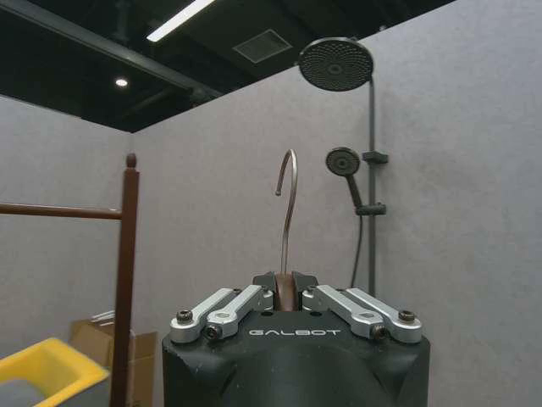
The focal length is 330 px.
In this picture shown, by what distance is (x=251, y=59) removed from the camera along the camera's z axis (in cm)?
436.8

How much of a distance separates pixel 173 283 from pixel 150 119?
347.0 centimetres

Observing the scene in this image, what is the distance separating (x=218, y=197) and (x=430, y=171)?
3.626 ft

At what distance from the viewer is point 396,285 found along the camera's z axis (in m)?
1.162

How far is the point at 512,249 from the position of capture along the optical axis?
0.953 metres

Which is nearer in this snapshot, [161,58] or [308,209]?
[308,209]

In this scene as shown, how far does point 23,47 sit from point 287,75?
393.1 cm

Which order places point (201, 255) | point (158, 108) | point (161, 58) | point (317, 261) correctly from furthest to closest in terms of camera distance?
point (158, 108)
point (161, 58)
point (201, 255)
point (317, 261)

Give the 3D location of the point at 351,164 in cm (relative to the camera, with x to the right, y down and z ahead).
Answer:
(28.3, -13.8, 112.2)

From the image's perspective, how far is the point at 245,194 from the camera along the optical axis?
5.653 ft

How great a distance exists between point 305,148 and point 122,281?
38.59 inches

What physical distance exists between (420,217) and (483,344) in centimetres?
42.0

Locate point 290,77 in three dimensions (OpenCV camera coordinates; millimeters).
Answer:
(113, -616, 1592)

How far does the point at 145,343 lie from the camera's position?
207.9 cm

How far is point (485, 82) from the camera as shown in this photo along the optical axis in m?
1.047

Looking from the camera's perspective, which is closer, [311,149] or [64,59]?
[311,149]

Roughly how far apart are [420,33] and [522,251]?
0.820 m

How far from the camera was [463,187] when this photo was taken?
3.462 feet

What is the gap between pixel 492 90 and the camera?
1.032 metres

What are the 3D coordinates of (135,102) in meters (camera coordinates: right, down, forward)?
(-1.815, -1.433, 4.571)

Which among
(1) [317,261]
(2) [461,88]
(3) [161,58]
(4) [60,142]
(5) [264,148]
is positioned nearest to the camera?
(2) [461,88]

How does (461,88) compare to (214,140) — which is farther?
(214,140)

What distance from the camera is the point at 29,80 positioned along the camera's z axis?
372.1cm
